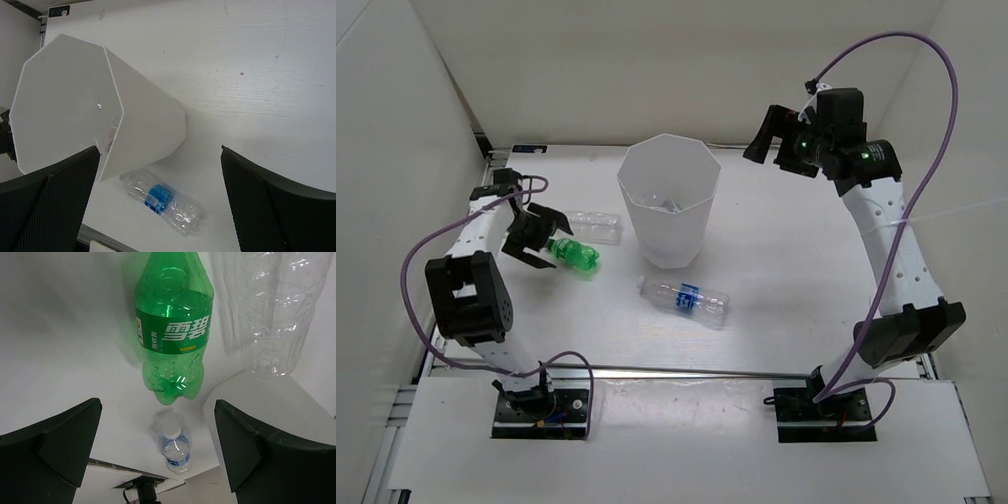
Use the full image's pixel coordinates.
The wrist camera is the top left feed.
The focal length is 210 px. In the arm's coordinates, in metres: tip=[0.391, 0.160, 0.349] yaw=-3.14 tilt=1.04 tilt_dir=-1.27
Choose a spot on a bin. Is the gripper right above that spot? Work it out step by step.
Bin: pixel (141, 105)
Where the gripper would land: (233, 148)
Gap right in the picture ≈ -0.078 m
Gap up in the picture ≈ 0.057 m
Picture right, in the arm's axes = (cos(yaw), sin(yaw)) = (cos(-3.14), sin(-3.14)) = (-1.000, -0.002)
Picture up, in the arm's axes = (-sin(yaw), cos(yaw)) = (0.002, -1.000)
Move = gap right × picture right + gap up × picture up = -0.078 × (-1.000, -0.002) + 0.057 × (0.002, -1.000) = (0.078, -0.057) m
New position = tip + move = (0.391, 0.160) + (0.078, -0.057) = (0.469, 0.103) m
Length of the move = √(0.078² + (-0.057)²) = 0.097 m
Lined up (within 0.02 m)? 0.097 ≥ 0.02, so no
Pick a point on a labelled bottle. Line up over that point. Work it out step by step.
Labelled bottle: pixel (163, 202)
Where the gripper would land: (233, 148)
Gap right in the picture ≈ -0.142 m
Gap up in the picture ≈ -0.120 m
Picture right, in the arm's axes = (cos(yaw), sin(yaw)) = (cos(-3.14), sin(-3.14)) = (-1.000, -0.002)
Picture up, in the arm's axes = (-sin(yaw), cos(yaw)) = (0.002, -1.000)
Move = gap right × picture right + gap up × picture up = -0.142 × (-1.000, -0.002) + (-0.120) × (0.002, -1.000) = (0.142, 0.120) m
New position = tip + move = (0.391, 0.160) + (0.142, 0.120) = (0.533, 0.280) m
Length of the move = √(0.142² + 0.120²) = 0.186 m
Lined up before moving (within 0.02 m)? 0.186 ≥ 0.02, so no
